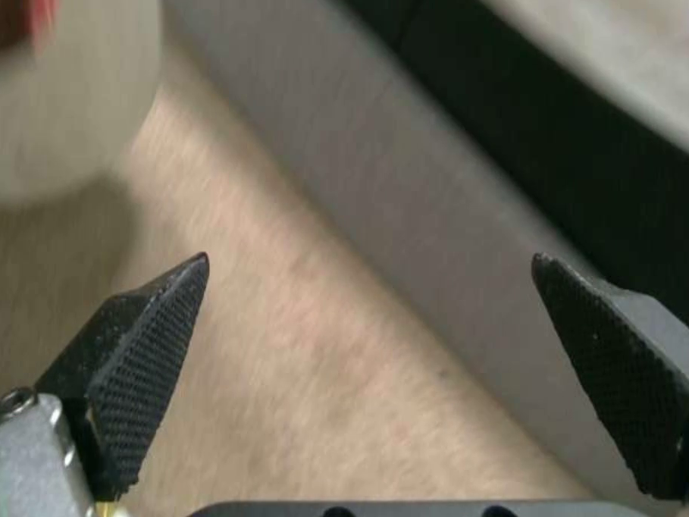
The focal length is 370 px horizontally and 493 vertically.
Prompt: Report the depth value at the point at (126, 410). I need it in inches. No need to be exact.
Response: approximately 3 in

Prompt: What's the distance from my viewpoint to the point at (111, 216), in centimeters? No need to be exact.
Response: approximately 36 cm

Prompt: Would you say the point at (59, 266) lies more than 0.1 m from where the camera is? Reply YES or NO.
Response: YES

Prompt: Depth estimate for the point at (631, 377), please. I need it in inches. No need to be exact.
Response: approximately 3 in

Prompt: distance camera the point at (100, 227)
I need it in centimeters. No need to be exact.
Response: approximately 35 cm

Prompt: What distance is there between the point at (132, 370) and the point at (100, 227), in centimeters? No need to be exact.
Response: approximately 33 cm

